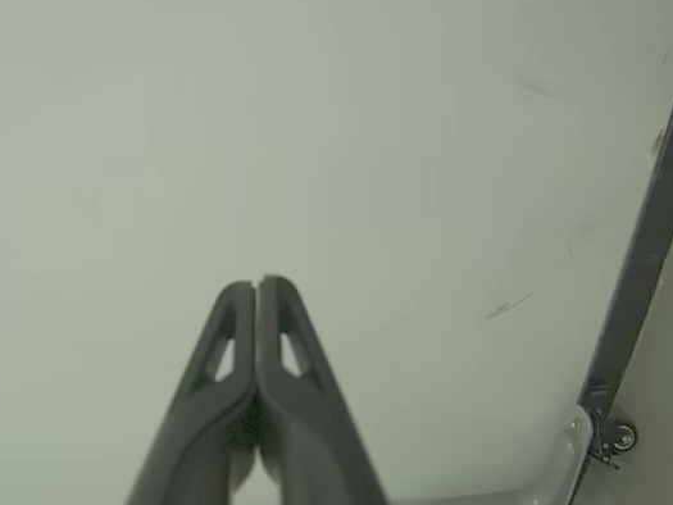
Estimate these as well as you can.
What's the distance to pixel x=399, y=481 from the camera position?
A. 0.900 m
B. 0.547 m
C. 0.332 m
A
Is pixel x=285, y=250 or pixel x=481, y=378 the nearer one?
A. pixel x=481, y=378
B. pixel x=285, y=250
B
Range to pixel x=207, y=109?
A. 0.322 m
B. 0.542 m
B
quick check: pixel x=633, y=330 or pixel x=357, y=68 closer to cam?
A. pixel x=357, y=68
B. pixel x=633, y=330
A
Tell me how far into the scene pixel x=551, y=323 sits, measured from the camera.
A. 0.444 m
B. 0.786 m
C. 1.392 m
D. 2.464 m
B
